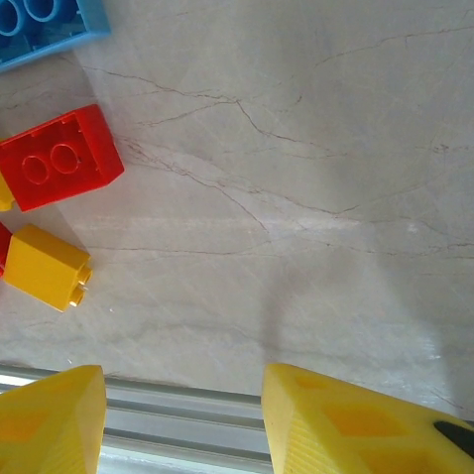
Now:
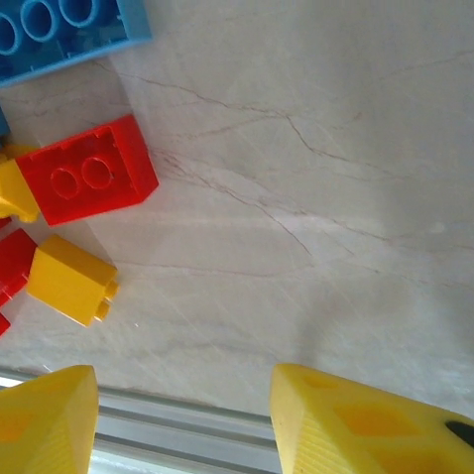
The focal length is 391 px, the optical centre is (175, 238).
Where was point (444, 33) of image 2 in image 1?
[367, 22]
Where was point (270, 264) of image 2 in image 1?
[231, 242]
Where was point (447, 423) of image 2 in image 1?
on the gripper
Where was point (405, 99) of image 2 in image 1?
[339, 82]
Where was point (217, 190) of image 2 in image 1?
[179, 174]
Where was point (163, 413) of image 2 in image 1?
[140, 397]
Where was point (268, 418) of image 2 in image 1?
[240, 398]
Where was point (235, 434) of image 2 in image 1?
[210, 414]
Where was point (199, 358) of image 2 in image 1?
[172, 339]
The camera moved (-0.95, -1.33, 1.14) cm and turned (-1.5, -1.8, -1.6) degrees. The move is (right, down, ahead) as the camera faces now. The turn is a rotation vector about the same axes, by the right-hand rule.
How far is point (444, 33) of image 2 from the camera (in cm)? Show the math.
In image 1: (367, 22)
Lens distortion: small
With the camera's turn undone = (367, 22) rotated by (1.5, 1.8, 1.6) degrees = (392, 11)
Parallax in x = 392 − 444 = -52 px
Pixels from centre = 392 − 175 = 217 px
Depth = (focal length × move right − pixels from centre × move ahead) ÷ parallax = (391 × (-0.95) − 217 × 1.14) ÷ (-52) = (-371.45 − 247.38) ÷ (-52) = -618.83 ÷ (-52) = 11.9 cm
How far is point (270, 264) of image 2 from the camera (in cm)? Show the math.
In image 1: (231, 242)
Lens distortion: small
With the camera's turn undone = (231, 242) rotated by (1.5, 1.8, 1.6) degrees = (244, 234)
Parallax in y = 234 − 264 = -30 px
Pixels from centre = 234 − 238 = -4 px
Depth = (focal length × move down − pixels from centre × move ahead) ÷ parallax = (391 × (-1.33) − (-4) × 1.14) ÷ (-30) = (-520.03 − (-4.56)) ÷ (-30) = -515.47 ÷ (-30) = 17.2 cm
